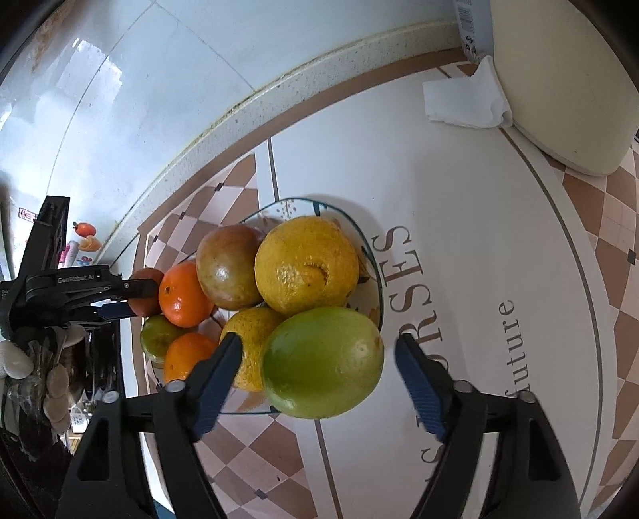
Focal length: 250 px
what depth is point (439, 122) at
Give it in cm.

17.3 cm

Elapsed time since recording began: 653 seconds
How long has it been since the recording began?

It has been 653 seconds since the recording began.

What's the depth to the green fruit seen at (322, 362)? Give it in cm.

9.5 cm

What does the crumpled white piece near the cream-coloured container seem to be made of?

It looks like thin paper or tissue, though it could be soft cloth.

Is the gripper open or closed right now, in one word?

Open

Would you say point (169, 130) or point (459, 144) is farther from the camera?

point (169, 130)

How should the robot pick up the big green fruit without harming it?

Grip it gently around its sides so the skin doesn't get bruised.

